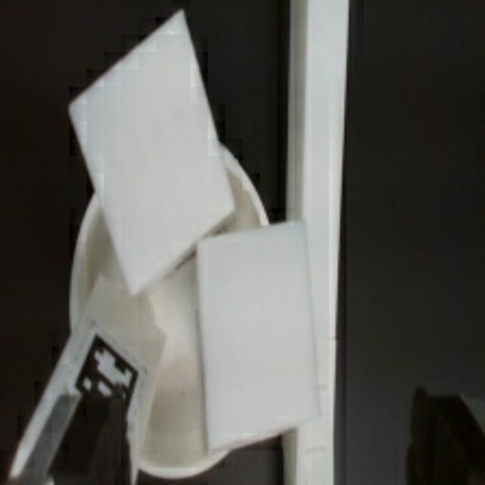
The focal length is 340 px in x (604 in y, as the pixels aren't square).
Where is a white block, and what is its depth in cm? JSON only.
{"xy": [146, 130], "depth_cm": 9.6}
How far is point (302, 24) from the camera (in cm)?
17.0
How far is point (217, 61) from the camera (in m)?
0.186
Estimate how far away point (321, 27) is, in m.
0.162
